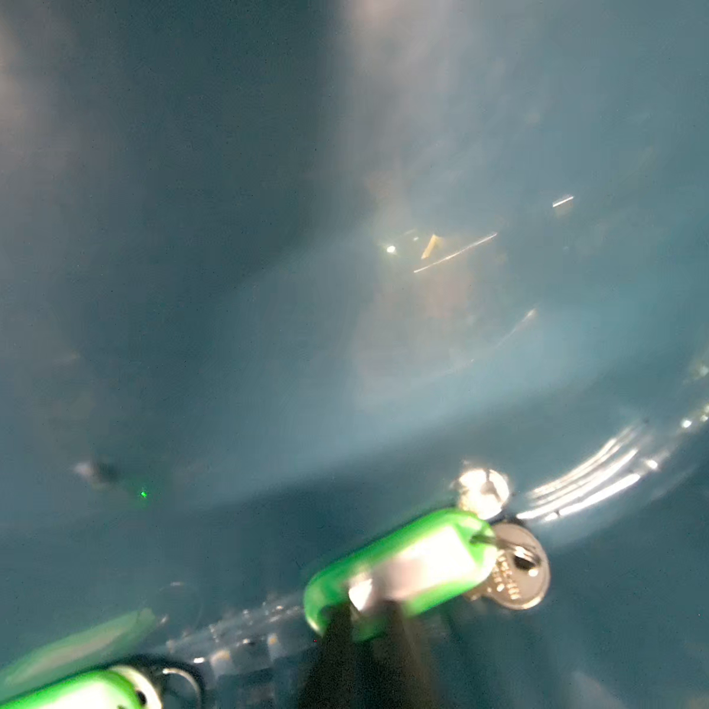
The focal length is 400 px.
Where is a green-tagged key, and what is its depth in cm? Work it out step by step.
Pixel: (434, 559)
Opposite edges: (308, 622), (491, 530)
Apparent span = sqrt((491 - 308)^2 + (622 - 530)^2) = 205 px
Real span: about 5.1 cm
Distance = focal length * real span / apparent span = 400 * 5.1 / 205 = 10.0 cm
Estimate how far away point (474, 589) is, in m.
0.10
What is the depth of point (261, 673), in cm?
10.0
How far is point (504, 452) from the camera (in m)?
0.09
